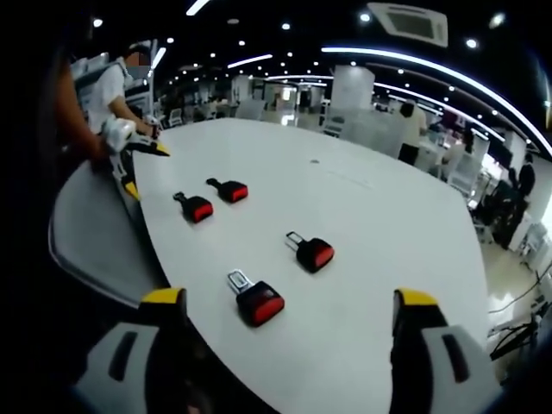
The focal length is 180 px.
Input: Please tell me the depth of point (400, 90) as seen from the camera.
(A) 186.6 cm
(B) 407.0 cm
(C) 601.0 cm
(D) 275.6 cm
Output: (B)
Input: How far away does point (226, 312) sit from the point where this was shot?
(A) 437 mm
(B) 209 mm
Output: (B)
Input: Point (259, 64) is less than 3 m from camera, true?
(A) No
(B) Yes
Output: (A)
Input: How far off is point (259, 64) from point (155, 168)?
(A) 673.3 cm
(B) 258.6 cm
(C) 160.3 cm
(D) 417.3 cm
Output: (A)
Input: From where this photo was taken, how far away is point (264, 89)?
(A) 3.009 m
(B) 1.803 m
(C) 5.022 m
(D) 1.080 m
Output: (C)
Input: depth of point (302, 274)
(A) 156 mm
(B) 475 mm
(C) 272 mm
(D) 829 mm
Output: (C)
